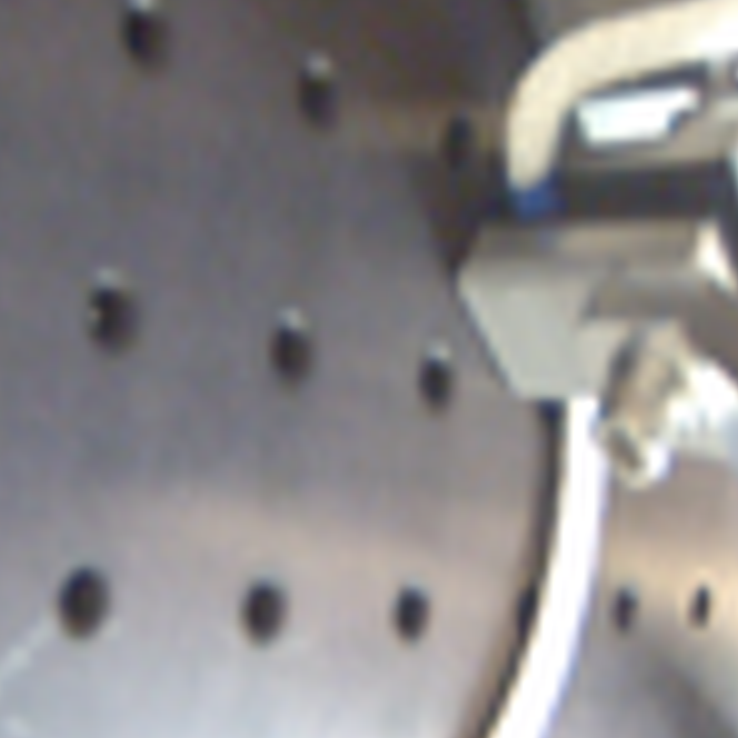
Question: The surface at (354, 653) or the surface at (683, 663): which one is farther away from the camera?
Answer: The surface at (683, 663) is farther.

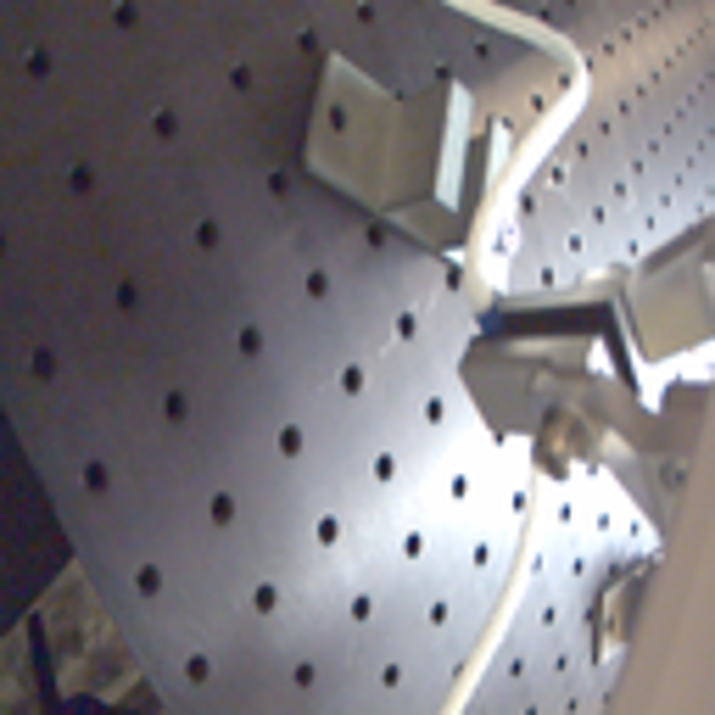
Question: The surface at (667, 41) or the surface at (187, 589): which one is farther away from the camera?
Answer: The surface at (667, 41) is farther.

